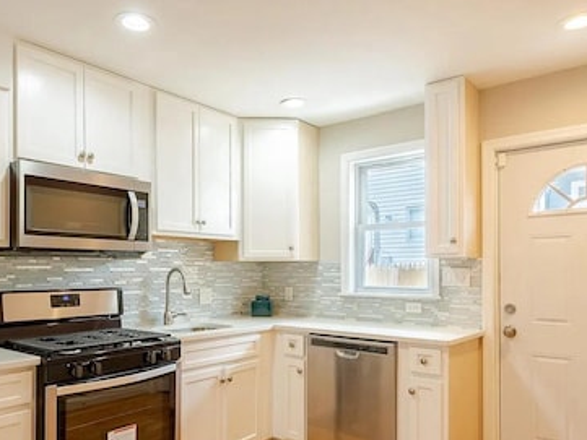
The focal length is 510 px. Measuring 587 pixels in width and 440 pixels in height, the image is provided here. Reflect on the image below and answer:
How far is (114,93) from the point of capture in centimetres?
289

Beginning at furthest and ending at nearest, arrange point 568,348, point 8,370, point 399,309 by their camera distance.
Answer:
point 399,309 → point 568,348 → point 8,370

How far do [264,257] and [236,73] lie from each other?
54.5 inches

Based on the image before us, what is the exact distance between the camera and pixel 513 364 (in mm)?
3201

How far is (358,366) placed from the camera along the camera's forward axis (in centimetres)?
312

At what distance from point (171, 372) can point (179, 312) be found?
91 centimetres

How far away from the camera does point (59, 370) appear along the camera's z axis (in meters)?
2.13

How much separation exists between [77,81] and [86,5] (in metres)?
0.60

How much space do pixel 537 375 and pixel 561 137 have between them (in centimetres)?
139

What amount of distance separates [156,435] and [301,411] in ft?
3.65

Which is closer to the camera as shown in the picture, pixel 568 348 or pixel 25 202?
pixel 25 202

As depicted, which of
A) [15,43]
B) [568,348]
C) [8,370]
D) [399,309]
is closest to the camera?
[8,370]

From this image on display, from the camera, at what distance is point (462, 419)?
9.88 ft

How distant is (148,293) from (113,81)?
136 centimetres

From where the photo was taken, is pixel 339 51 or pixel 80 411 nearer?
pixel 80 411

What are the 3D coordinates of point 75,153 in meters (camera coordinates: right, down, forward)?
(-1.17, -0.35, 2.65)

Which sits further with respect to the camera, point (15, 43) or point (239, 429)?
point (239, 429)

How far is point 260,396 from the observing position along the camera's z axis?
3.40m

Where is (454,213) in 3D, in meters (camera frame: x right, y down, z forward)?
(0.94, -0.03, 3.17)

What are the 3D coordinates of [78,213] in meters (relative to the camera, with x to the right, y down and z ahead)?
(-1.15, -0.03, 2.63)

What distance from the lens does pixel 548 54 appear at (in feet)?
9.56

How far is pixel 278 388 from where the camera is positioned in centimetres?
347

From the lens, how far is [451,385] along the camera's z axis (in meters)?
2.89
